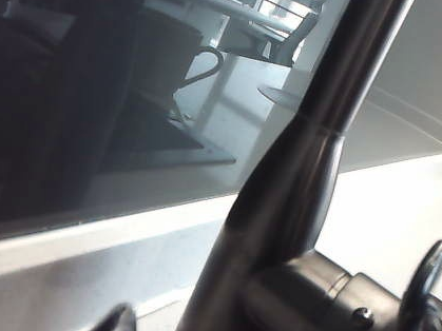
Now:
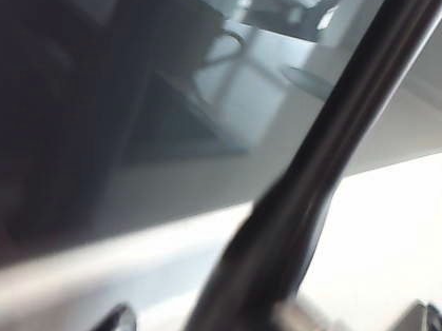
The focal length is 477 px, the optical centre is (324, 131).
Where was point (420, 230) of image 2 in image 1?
[415, 230]
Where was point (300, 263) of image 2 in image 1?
[315, 211]
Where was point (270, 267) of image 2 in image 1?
[285, 216]
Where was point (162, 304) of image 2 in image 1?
[161, 297]
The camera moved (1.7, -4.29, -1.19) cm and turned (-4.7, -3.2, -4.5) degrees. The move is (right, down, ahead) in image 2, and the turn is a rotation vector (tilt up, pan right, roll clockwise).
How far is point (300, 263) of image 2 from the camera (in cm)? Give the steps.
Same point in image 1: (315, 211)
Lens distortion: small
Without the rotation = (315, 211) rotated by (4.7, 3.2, 4.5) degrees = (337, 171)
Shift in y = 171 - 263 = -92 px
Pixels from centre = 171 - 131 = 40 px
Depth = (focal length * move down - pixels from centre * move ahead) / shift = (477 * (-4.29) - 40 * (-1.19)) / (-92) = (-2046.33 - (-47.6)) / (-92) = -1998.73 / (-92) = 21.7 cm
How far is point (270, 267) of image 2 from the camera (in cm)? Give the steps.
Same point in image 1: (285, 216)
Lens distortion: small
Without the rotation = (285, 216) rotated by (4.7, 3.2, 4.5) degrees = (307, 174)
Shift in y = 174 - 267 = -93 px
Pixels from centre = 174 - 131 = 43 px
Depth = (focal length * move down - pixels from centre * move ahead) / shift = (477 * (-4.29) - 43 * (-1.19)) / (-93) = (-2046.33 - (-51.17)) / (-93) = -1995.16 / (-93) = 21.5 cm
